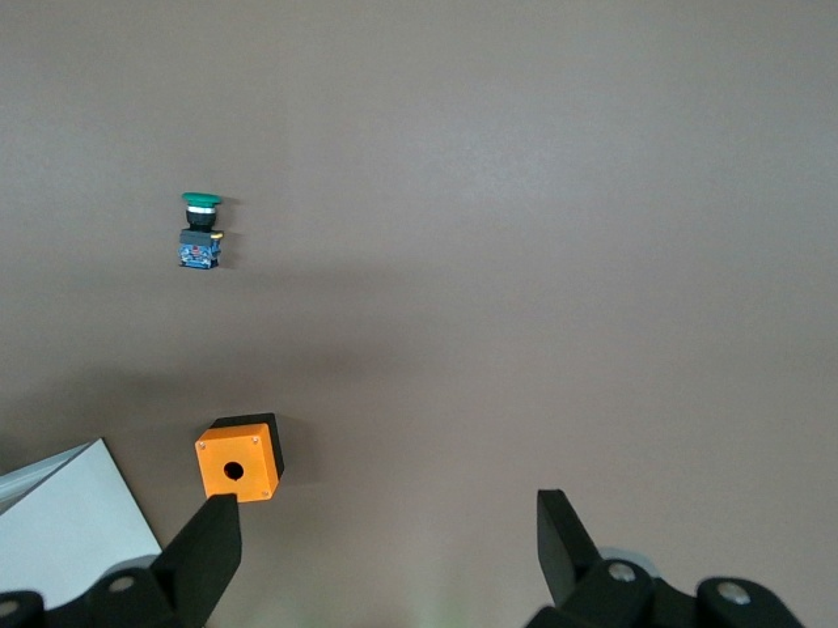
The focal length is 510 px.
The z-distance from the camera to the orange box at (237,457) is 21.7 inches.
To bring the tool in line with the orange box, nudge it left.
